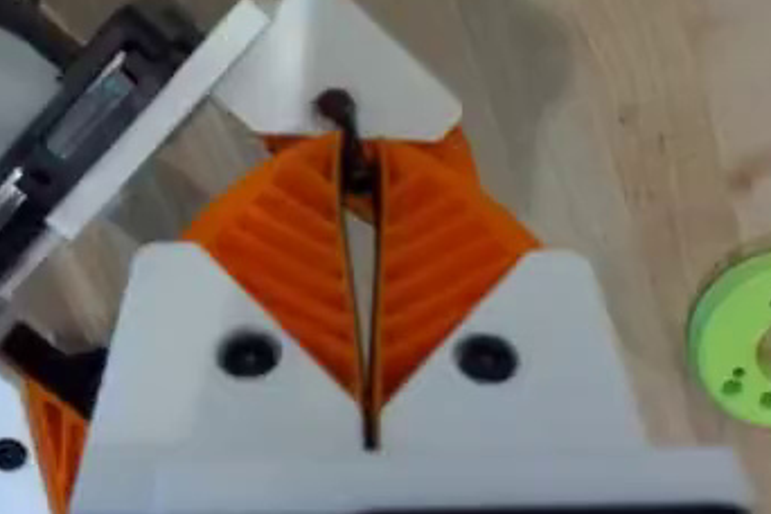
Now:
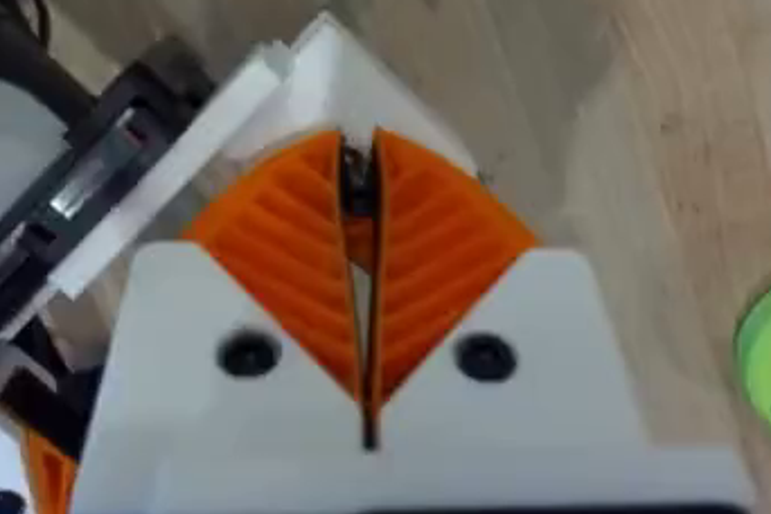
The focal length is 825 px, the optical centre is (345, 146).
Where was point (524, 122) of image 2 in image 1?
[488, 112]
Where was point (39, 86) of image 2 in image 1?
[31, 33]
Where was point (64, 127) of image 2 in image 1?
[56, 71]
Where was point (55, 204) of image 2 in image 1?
[50, 146]
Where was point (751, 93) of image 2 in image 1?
[702, 86]
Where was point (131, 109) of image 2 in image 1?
[123, 52]
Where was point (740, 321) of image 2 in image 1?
[692, 306]
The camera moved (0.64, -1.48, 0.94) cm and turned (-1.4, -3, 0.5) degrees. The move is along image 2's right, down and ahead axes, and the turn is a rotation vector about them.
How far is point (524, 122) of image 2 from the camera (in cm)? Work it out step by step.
In image 1: (488, 112)
Lens distortion: small
Without the rotation = (488, 112) rotated by (1.4, 3, -0.5) degrees = (533, 90)
Disparity in y = 90 - 122 = -32 px
Pixels from centre = 90 - 146 = -56 px
Depth = (focal length × move down - pixels from centre × move ahead) / disparity = (825 × (-1.48) - (-56) × 0.94) / (-32) = (-1221 - (-52.64)) / (-32) = -1168.36 / (-32) = 36.5 cm
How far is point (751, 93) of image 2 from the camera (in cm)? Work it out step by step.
In image 1: (702, 86)
Lens distortion: small
Without the rotation = (702, 86) rotated by (1.4, 3, -0.5) degrees = (755, 61)
Disparity in y = 61 - 93 = -32 px
Pixels from centre = 61 - 146 = -85 px
Depth = (focal length × move down - pixels from centre × move ahead) / disparity = (825 × (-1.48) - (-85) × 0.94) / (-32) = (-1221 - (-79.9)) / (-32) = -1141.1 / (-32) = 35.7 cm
